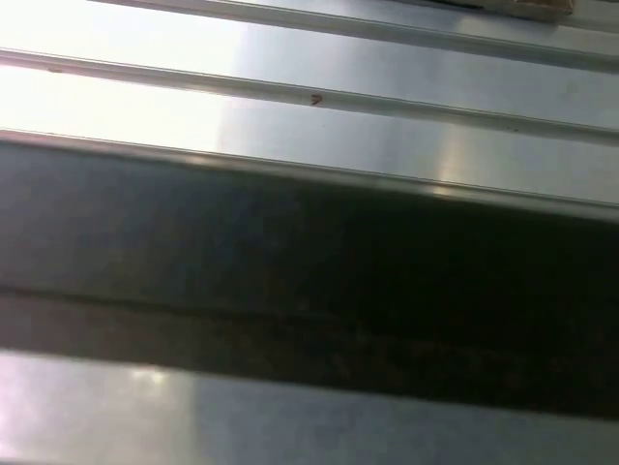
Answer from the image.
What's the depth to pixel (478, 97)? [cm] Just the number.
20.6

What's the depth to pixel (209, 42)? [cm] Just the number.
20.2

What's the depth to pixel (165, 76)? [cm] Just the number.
20.0

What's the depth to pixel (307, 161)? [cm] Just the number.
20.1

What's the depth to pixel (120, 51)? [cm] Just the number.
19.7

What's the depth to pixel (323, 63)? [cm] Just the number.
20.5

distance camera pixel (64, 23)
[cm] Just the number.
19.5

